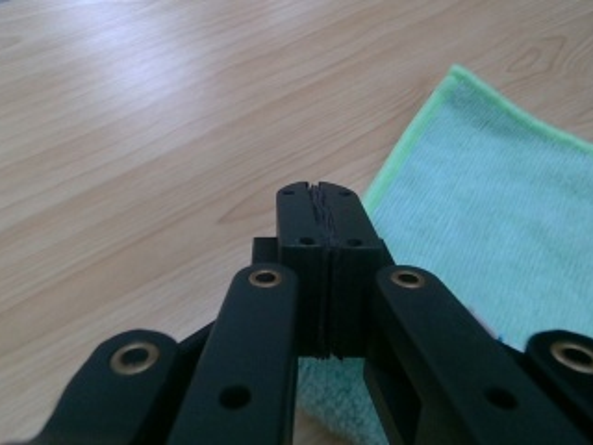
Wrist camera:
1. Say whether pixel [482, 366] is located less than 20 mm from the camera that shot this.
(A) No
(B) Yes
A
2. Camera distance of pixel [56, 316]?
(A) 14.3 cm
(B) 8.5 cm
A
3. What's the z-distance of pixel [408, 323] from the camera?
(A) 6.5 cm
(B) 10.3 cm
A
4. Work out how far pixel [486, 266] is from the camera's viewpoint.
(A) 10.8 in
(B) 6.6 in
B
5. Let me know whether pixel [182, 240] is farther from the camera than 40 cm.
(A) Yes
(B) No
B
